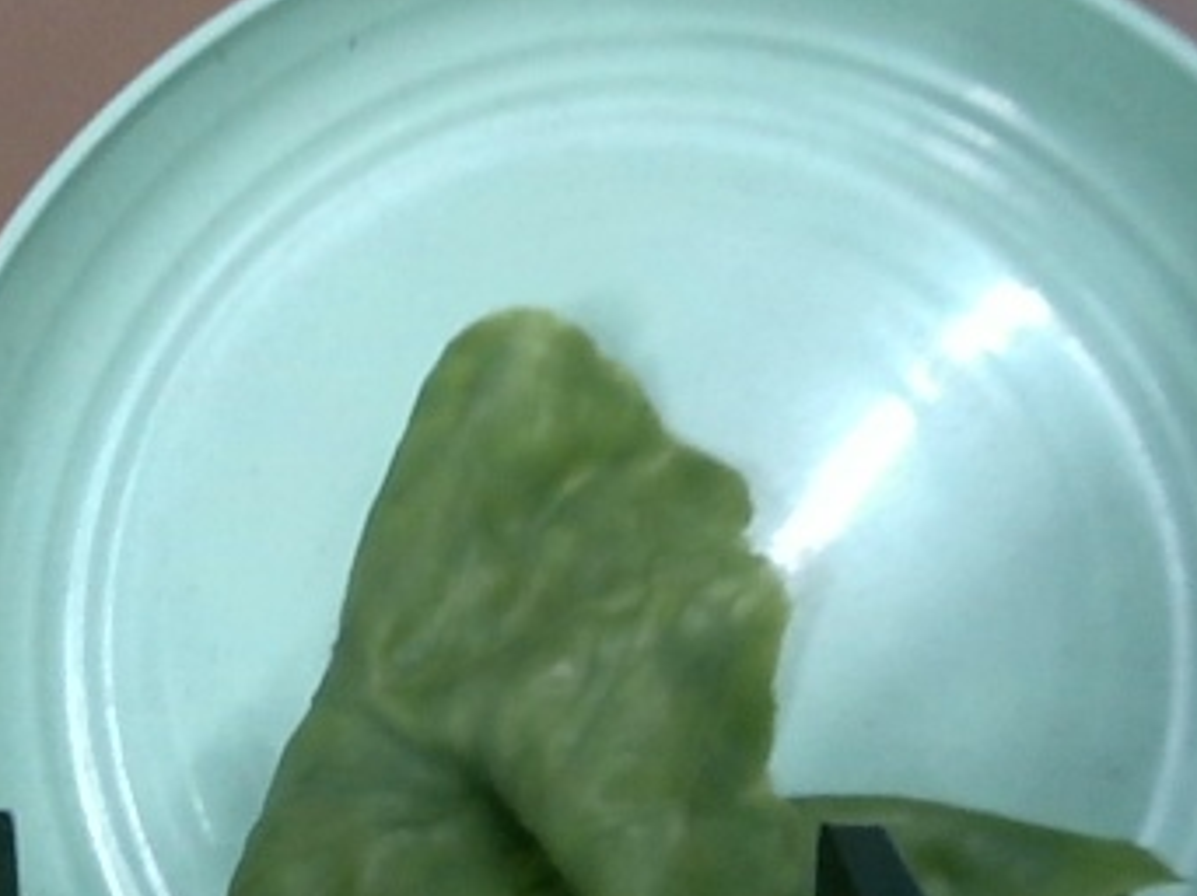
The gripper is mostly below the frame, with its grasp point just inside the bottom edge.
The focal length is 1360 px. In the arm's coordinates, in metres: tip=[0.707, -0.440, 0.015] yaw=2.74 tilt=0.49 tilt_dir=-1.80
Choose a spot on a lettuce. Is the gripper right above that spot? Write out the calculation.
Lettuce: at (544, 852)
Going straight down, the gripper lands at: (419, 888)
Gap right in the image ≈ 0.016 m
Gap up in the image ≈ 0.003 m
Image right, in the arm's axes = (cos(yaw), sin(yaw)) = (cos(2.74), sin(2.74)) = (-0.920, 0.391)
Image up, in the arm's axes = (-sin(yaw), cos(yaw)) = (-0.391, -0.920)
Move = gap right * image right + gap up * image up = 0.016 * (-0.920, 0.391) + 0.003 * (-0.391, -0.920) = (-0.016, 0.003) m
Target = tip + move = (0.707, -0.440) + (-0.016, 0.003) = (0.691, -0.437) m
Distance to move = sqrt((-0.016)^2 + 0.003^2) = 0.016 m
Lined up (within 0.02 m)? 0.016 < 0.02, so yes
